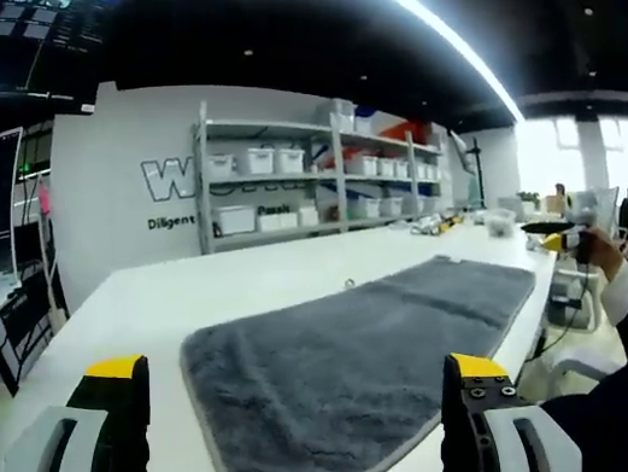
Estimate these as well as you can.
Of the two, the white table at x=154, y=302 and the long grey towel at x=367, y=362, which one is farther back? white table
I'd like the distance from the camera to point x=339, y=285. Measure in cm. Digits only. 57.2
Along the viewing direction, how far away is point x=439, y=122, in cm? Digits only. 495.4
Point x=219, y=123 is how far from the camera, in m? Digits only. 2.133
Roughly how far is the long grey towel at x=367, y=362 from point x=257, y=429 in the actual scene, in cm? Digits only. 14.7
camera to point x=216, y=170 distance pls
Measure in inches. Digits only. 89.5
